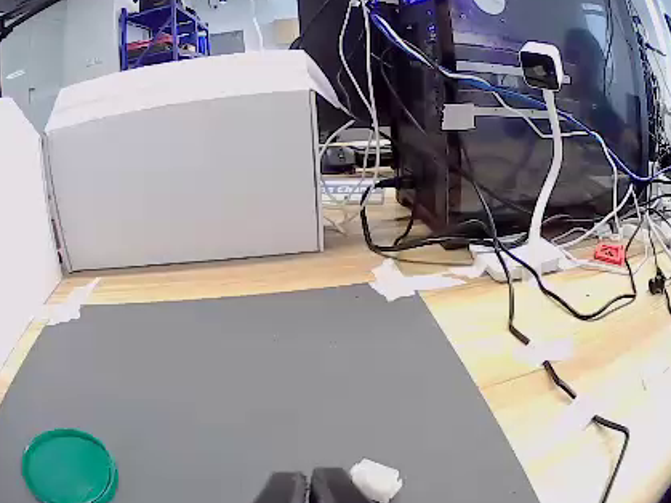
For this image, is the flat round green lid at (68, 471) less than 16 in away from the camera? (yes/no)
Yes.

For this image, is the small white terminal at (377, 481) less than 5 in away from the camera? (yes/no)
No.

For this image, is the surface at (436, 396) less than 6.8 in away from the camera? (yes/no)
No.

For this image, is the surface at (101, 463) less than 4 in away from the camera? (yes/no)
No.

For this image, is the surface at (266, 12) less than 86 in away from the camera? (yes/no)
No.

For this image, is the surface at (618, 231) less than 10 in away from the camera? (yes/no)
No.

